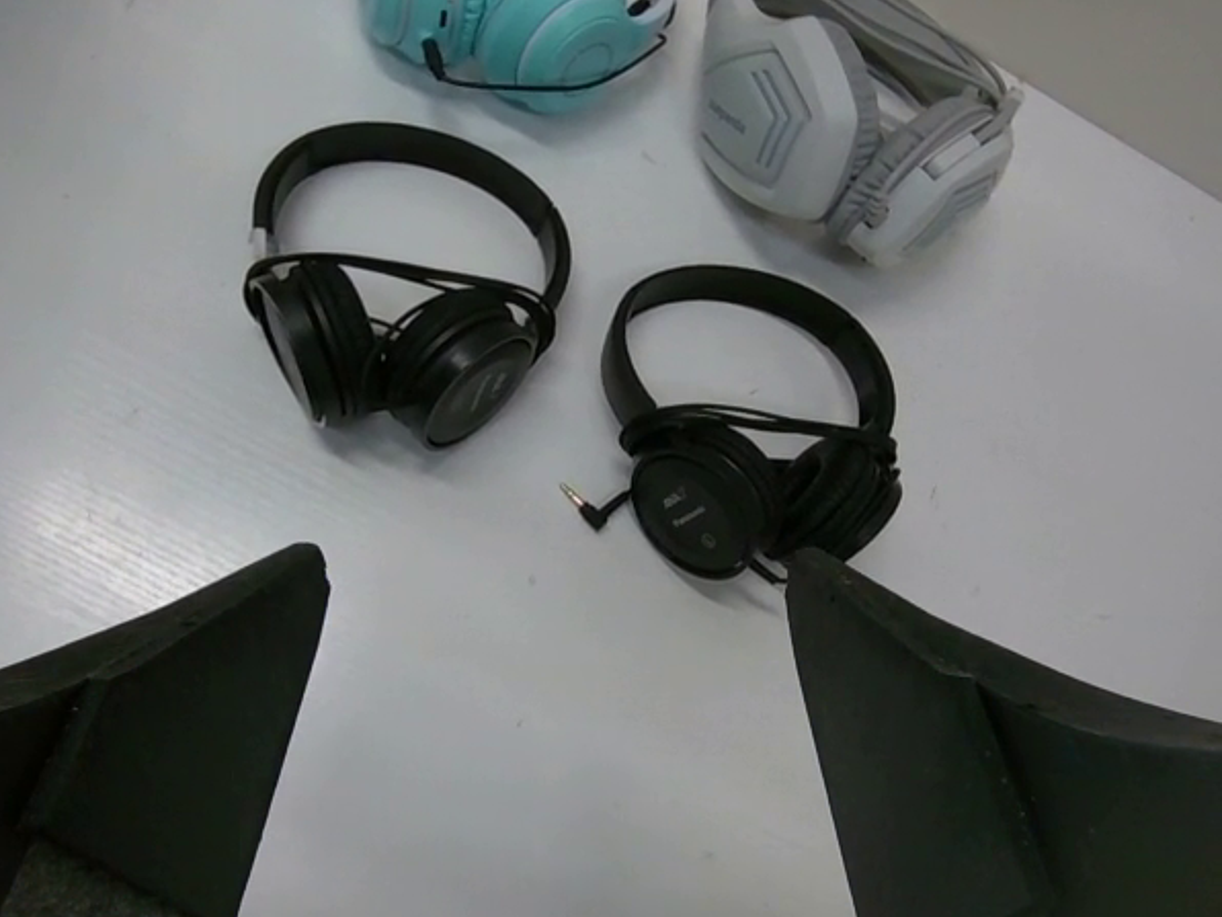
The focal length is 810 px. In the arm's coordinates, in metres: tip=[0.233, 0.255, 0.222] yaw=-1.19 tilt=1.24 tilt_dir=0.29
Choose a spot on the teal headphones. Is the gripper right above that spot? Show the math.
Teal headphones: at (550, 37)
Going straight down, the gripper lands at: (454, 675)
Error right in the image ≈ 0.023 m
Error up in the image ≈ 0.297 m
Image right, in the arm's axes = (cos(yaw), sin(yaw)) = (cos(-1.19), sin(-1.19)) = (0.372, -0.928)
Image up, in the arm's axes = (-sin(yaw), cos(yaw)) = (0.928, 0.372)
Move = error right × image right + error up × image up = 0.023 × (0.372, -0.928) + 0.297 × (0.928, 0.372) = (0.284, 0.089) m
Goal = tip + move = (0.233, 0.255) + (0.284, 0.089) = (0.517, 0.344) m
Distance to move = √(0.284² + 0.089²) = 0.298 m
Lined up (within 0.02 m)? 0.298 ≥ 0.02, so no
